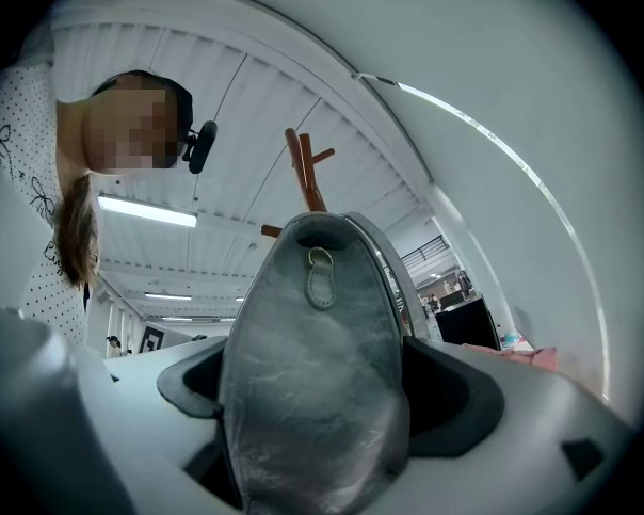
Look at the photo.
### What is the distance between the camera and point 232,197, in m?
1.88

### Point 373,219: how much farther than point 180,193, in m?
1.62

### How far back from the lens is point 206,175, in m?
1.48

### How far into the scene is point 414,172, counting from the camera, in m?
1.87

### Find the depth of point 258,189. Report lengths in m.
1.90

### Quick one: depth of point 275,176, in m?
1.81

